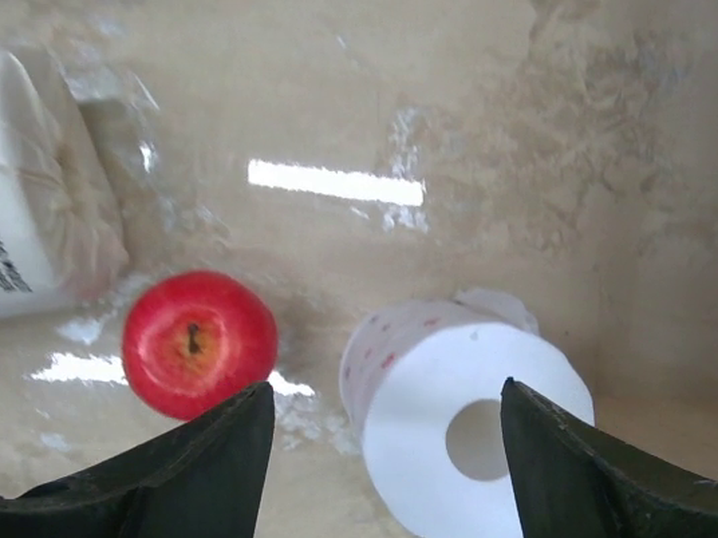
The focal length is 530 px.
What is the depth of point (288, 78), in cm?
30.5
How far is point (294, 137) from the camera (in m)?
0.31
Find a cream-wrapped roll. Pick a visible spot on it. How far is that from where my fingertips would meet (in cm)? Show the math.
Where the fingertips would meet: at (386, 392), depth: about 14.9 cm
Cream-wrapped roll: at (36, 221), depth: about 20.4 cm
Ahead = object depth - fingertip depth = 20.4 - 14.9 = 5.5 cm
Right of the fingertips: about -13.8 cm
Down from the fingertips: about -6.0 cm
Distance = sqrt(ahead^2 + right^2 + down^2) = sqrt(5.5^2 + (-13.8)^2 + (-6.0)^2) = 16.0 cm
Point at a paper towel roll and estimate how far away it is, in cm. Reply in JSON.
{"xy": [423, 360], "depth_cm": 22.5}
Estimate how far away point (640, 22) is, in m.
0.34
